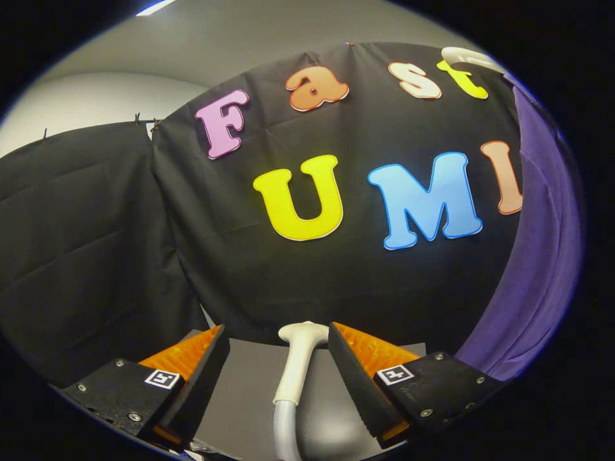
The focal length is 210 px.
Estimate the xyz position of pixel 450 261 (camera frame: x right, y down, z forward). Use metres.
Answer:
(0.480, 0.108, 0.574)

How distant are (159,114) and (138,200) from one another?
3.621ft

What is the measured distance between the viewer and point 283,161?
69.6cm

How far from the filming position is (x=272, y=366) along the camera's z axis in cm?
29.4

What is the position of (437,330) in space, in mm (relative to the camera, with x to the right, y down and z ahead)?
(537, 430, 618)

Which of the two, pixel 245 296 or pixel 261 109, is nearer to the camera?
pixel 261 109

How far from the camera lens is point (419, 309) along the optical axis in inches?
24.96

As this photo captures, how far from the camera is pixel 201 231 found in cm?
77.9

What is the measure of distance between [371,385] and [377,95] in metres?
0.790

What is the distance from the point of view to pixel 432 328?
624 millimetres

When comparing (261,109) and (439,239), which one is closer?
(439,239)

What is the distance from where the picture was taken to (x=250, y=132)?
2.229 feet

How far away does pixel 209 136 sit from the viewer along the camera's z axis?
69.9 cm

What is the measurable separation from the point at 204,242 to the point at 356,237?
0.593 meters

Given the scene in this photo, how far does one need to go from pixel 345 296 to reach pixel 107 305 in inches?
36.54

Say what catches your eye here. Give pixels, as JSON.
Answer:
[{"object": "square coded tag", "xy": [163, 378]}]

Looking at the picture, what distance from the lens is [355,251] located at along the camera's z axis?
692 millimetres

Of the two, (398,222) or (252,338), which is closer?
(398,222)
